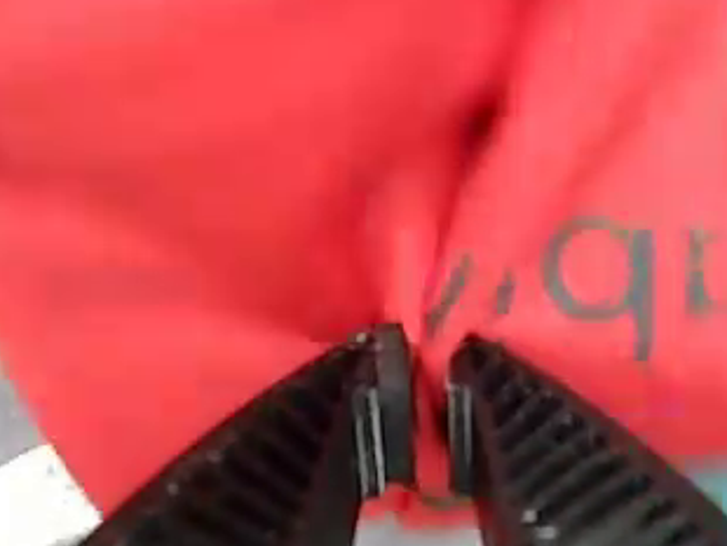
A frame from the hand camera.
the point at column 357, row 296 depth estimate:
0.156 metres
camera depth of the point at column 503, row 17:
0.143 metres
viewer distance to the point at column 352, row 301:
0.156 metres
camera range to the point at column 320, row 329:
0.157 metres
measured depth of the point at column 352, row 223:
0.154 metres
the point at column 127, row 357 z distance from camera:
0.158 metres
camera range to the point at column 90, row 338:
0.158 metres
